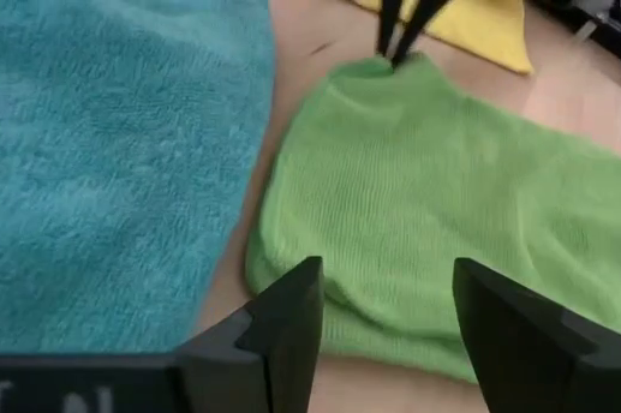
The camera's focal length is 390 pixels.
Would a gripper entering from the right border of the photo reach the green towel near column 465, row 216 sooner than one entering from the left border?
yes
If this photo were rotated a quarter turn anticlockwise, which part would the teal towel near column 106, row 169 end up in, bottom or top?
bottom
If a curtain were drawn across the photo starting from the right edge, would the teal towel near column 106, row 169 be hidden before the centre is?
no
